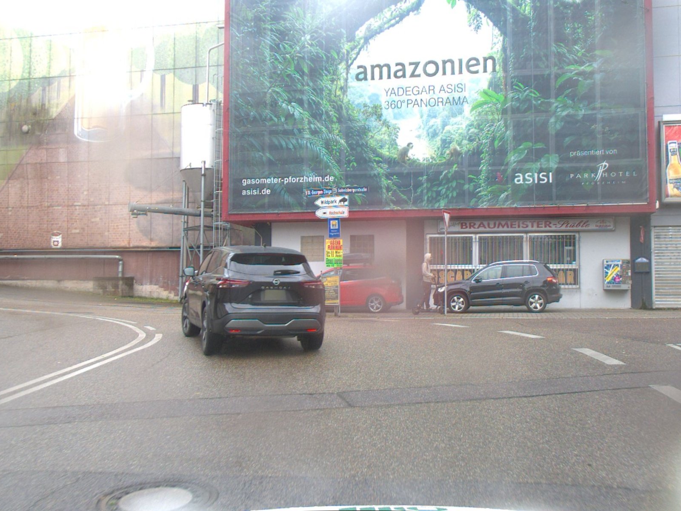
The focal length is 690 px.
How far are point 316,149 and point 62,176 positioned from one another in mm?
19100

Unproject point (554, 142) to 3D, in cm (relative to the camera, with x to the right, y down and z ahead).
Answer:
(764, -385, 2428)

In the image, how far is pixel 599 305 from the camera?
24.7 m

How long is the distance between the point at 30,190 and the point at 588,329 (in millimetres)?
34429

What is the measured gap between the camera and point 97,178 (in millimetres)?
38179

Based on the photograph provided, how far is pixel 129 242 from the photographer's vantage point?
123 ft

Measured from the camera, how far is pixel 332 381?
8.12m

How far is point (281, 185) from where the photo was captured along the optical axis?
26.6m

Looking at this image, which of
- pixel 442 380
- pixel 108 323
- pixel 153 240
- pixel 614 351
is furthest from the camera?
pixel 153 240

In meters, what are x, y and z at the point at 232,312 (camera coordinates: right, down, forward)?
(-1.49, 0.75, 9.54)

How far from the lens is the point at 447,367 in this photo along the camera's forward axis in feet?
30.3

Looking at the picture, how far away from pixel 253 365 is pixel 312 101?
18.4 metres

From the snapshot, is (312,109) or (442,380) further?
(312,109)

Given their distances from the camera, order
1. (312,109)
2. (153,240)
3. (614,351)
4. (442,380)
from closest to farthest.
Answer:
(442,380), (614,351), (312,109), (153,240)

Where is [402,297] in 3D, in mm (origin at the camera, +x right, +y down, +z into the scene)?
(2224, 1459, 24725)

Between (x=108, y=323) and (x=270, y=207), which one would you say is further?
(x=270, y=207)

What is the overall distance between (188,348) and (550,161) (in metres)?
17.2

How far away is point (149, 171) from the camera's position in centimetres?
3744

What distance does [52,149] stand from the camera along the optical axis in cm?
3878

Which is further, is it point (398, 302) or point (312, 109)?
point (312, 109)

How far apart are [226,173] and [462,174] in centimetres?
924

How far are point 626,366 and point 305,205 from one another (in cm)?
1834

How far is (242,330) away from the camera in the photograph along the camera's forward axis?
9517 mm
